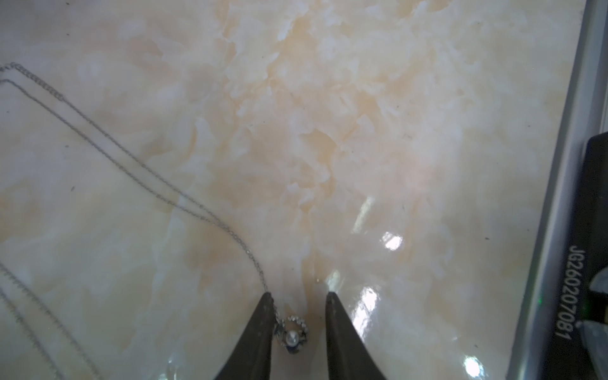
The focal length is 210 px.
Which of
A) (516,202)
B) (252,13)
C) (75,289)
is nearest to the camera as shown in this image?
(75,289)

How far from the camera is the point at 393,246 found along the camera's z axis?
10.9 centimetres

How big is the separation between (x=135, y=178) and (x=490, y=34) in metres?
0.235

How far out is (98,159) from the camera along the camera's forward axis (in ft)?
0.366

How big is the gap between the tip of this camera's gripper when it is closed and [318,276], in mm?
15

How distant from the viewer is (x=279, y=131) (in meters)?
0.120

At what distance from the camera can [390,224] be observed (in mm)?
111

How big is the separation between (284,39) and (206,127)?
0.072 meters

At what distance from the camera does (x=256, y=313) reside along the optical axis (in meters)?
0.080

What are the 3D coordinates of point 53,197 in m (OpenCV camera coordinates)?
(-0.123, 0.006, 0.106)

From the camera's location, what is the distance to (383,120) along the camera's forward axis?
125 mm

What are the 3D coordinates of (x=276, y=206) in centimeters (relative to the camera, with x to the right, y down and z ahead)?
(-1.3, 1.0, 11.1)

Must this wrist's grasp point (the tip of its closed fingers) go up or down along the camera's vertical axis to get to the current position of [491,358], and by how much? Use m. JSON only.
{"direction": "down", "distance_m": 0.026}

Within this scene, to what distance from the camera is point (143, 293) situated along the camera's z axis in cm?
9.8

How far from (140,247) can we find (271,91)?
103 millimetres

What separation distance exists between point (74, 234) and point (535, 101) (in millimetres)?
268

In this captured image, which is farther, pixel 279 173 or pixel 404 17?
pixel 404 17

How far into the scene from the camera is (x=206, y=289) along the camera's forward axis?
3.94 inches

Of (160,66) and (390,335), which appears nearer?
(390,335)

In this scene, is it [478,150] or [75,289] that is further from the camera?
[478,150]

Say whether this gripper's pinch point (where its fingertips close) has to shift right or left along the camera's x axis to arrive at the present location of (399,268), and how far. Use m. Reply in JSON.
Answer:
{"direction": "right", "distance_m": 0.049}

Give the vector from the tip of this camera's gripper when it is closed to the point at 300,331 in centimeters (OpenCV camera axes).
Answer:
(-0.1, 1.3, 0.3)

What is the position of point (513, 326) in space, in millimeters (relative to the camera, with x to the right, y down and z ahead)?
(103, 64, 103)

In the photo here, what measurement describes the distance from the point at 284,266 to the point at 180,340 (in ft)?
0.178

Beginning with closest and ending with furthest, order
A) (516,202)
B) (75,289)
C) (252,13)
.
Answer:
(75,289) → (516,202) → (252,13)

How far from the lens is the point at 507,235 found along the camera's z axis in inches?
4.46

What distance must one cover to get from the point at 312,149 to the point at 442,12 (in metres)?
0.133
